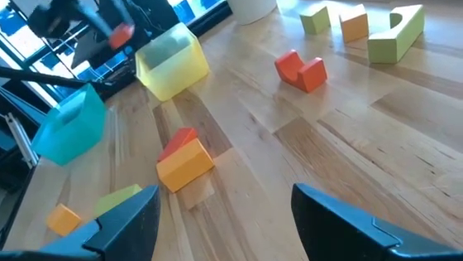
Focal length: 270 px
If you pan a magnifier upward starting at the photo's bottom edge, which of the orange cube @ <63, 221> or the orange block @ <190, 161> does it pass over first?
Answer:
The orange cube
Where should a highlight box go to cover the orange cube @ <63, 221>, left or right?
Answer:
Left
From the camera's perspective, if the gripper moves sideways to knock the orange cube @ <63, 221> aside, is the gripper side farthest from the orange cube @ <63, 221> its right or left?
Answer:
Right
Which direction, left or right as seen by the camera, moves the light green block @ <390, 43> horizontally farther from the orange block @ <190, 161>?
Answer:
Right
Does nudging the light green block @ <390, 43> toward the right edge of the picture mean closing in on the orange block @ <190, 161> sideways?
Answer:
No
